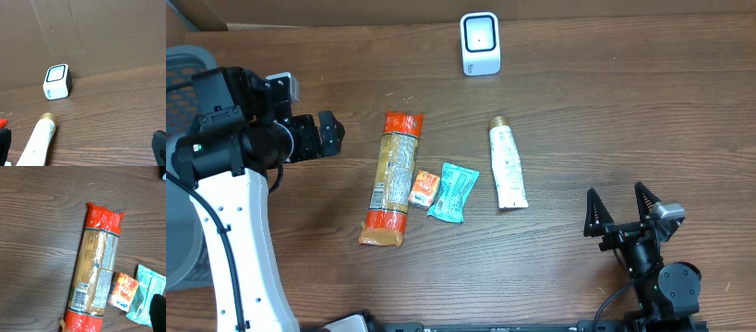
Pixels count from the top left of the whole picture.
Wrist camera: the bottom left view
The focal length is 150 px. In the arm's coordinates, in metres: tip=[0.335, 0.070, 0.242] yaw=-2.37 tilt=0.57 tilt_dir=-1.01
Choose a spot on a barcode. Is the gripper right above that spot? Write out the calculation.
Barcode: at (81, 293)
Where the gripper would land: (53, 275)
Offset right in the image ≈ 0.058 m
Offset up in the image ≈ -0.035 m
Image right, in the arm's axes = (cos(yaw), sin(yaw)) = (cos(-2.37), sin(-2.37)) = (-0.717, -0.697)
Image up, in the arm's axes = (-sin(yaw), cos(yaw)) = (0.697, -0.717)
Move = offset right × image right + offset up × image up = 0.058 × (-0.717, -0.697) + (-0.035) × (0.697, -0.717) = (-0.066, -0.015) m
Target = tip + move = (0.335, 0.070) + (-0.066, -0.015) = (0.269, 0.055) m
Distance to move = √((-0.066)² + (-0.015)²) = 0.068 m
Lined up (within 0.02 m)? 0.068 ≥ 0.02, so no
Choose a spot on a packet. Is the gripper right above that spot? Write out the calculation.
Packet: at (97, 267)
Where the gripper would land: (53, 275)
Offset right in the image ≈ 0.092 m
Offset up in the image ≈ 0.019 m
Image right, in the arm's axes = (cos(yaw), sin(yaw)) = (cos(-2.37), sin(-2.37)) = (-0.717, -0.697)
Image up, in the arm's axes = (-sin(yaw), cos(yaw)) = (0.697, -0.717)
Move = offset right × image right + offset up × image up = 0.092 × (-0.717, -0.697) + 0.019 × (0.697, -0.717) = (-0.053, -0.078) m
Target = tip + move = (0.335, 0.070) + (-0.053, -0.078) = (0.282, -0.008) m
Distance to move = √((-0.053)² + (-0.078)²) = 0.094 m
Lined up (within 0.02 m)? 0.094 ≥ 0.02, so no
